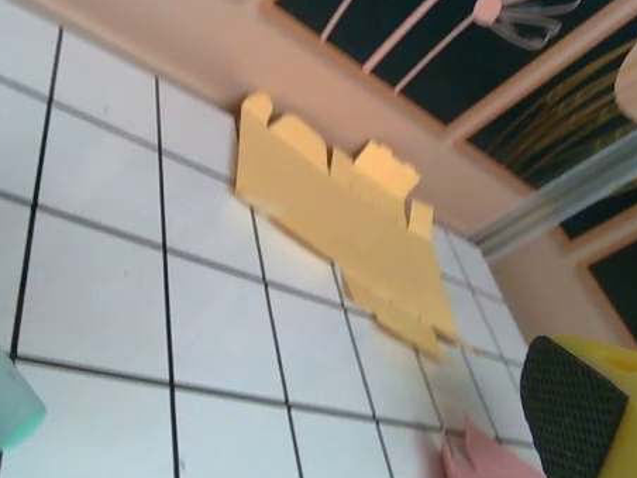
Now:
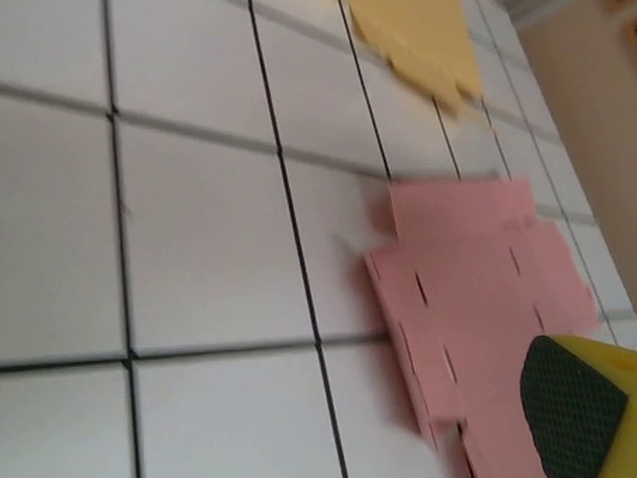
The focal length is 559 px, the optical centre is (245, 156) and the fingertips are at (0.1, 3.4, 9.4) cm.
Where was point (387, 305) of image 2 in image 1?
out of view
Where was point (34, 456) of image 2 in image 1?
out of view
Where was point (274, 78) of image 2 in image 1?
[283, 342]
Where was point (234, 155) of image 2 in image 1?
[256, 410]
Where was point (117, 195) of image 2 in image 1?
[175, 451]
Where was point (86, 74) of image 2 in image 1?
[154, 354]
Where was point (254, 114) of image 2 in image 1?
[268, 376]
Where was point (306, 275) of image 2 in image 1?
out of view
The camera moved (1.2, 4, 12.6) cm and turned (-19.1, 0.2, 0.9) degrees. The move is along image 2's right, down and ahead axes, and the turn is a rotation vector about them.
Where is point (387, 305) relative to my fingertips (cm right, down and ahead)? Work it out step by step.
In image 1: out of view, so can't triangulate
Depth ≈ 30.2 cm
Right of the camera = (x - centre x) × depth / focal length = (387 - 245) × 30.2 / 559 = 7.7 cm
Down from the camera = (y - centre y) × depth / focal length = (305 - 156) × 30.2 / 559 = 8.0 cm
Offset = (right, down, depth) - fingertips = (7.7, 8.0, 30.2) - (0.1, 3.4, 9.4) = (7.6, 4.6, 20.8) cm
Between the fingers? no
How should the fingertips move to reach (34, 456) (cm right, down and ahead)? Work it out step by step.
In image 1: out of view, so can't triangulate
Depth ≈ 16.6 cm
Right of the camera = (x - centre x) × depth / focal length = (34 - 245) × 16.6 / 559 = -6.3 cm
Down from the camera = (y - centre y) × depth / focal length = (456 - 156) × 16.6 / 559 = 8.9 cm
Offset = (right, down, depth) - fingertips = (-6.3, 8.9, 16.6) - (0.1, 3.4, 9.4) = (-6.4, 5.5, 7.2) cm
Between the fingers? no
